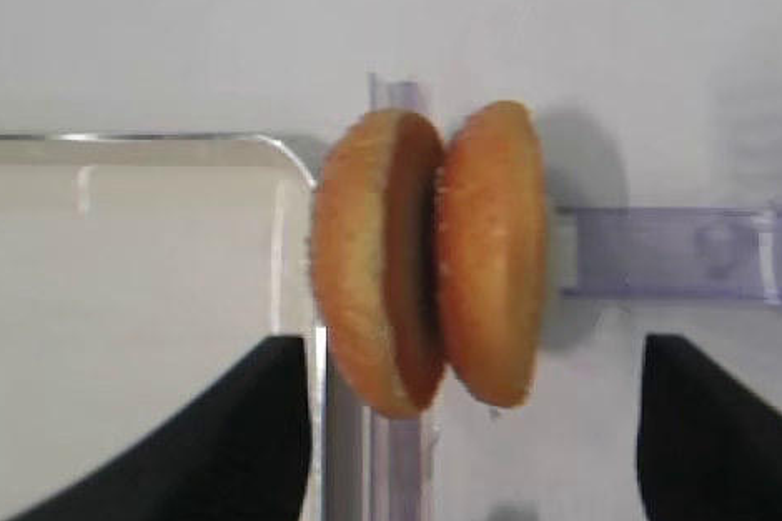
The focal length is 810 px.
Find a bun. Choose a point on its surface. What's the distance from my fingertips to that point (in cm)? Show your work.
Where the fingertips would meet: at (472, 386), depth ≈ 12.2 cm
Bun: at (373, 250), depth ≈ 20.5 cm
Forward = object depth - fingertip depth = 20.5 - 12.2 = 8.3 cm
Right of the fingertips ≈ -2.5 cm
Down from the fingertips ≈ -1.7 cm
Straight-line distance = √(forward² + right² + down²) = √(8.3² + (-2.5)² + (-1.7)²) = 8.8 cm
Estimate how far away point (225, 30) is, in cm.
33.0
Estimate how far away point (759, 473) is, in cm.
8.1
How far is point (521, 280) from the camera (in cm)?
21.4
